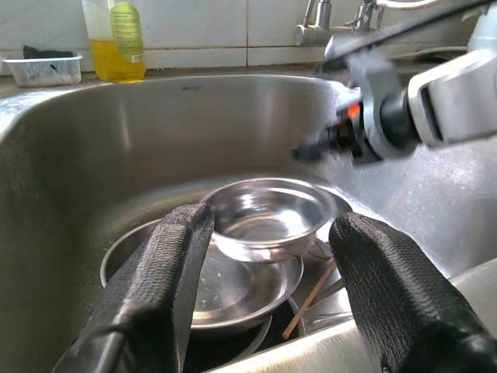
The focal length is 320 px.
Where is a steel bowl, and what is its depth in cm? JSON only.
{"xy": [238, 293], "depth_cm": 35.4}
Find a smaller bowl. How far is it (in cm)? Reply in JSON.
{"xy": [268, 217], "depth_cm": 39.0}
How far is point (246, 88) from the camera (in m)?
0.530
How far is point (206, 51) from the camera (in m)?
0.547
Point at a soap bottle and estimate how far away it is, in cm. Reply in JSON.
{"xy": [112, 19], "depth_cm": 41.6}
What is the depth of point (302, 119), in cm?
53.8
